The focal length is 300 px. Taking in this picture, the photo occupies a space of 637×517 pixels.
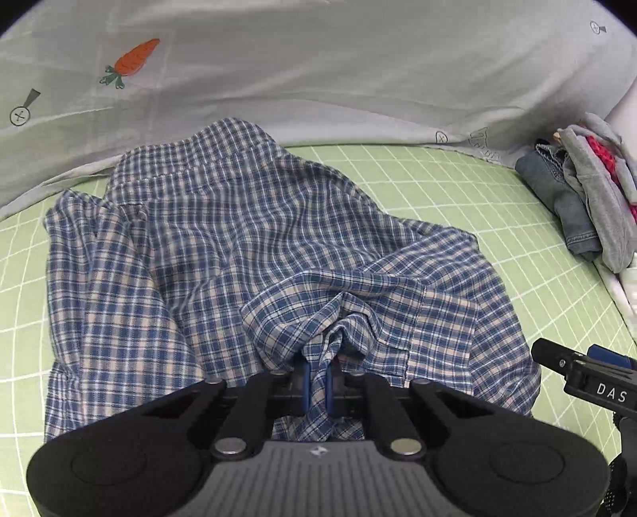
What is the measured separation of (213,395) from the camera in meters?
0.08

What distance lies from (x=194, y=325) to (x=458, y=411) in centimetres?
15.0

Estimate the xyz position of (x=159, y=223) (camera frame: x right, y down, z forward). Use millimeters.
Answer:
(-123, -51, 200)

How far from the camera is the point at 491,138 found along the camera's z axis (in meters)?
0.44

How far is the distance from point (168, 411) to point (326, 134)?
14.68 inches

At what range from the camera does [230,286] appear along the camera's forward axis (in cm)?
18.8

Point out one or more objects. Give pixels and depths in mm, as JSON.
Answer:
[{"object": "blue-and-cream checked shirt", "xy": [223, 255], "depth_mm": 207}, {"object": "grey cloth", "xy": [318, 72], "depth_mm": 299}]

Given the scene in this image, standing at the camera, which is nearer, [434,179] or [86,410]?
[86,410]

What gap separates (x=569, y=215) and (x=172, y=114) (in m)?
0.60

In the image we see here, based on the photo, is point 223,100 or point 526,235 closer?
point 223,100

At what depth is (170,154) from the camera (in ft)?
0.82

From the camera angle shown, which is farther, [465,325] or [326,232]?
[326,232]

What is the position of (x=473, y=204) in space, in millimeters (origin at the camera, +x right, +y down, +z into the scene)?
(208, -116, 352)

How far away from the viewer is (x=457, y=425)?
0.211ft

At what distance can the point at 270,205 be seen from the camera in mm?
245

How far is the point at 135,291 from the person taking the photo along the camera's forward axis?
0.16 metres

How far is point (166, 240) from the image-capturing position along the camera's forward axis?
7.67 inches

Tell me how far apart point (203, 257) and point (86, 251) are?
8.8 cm
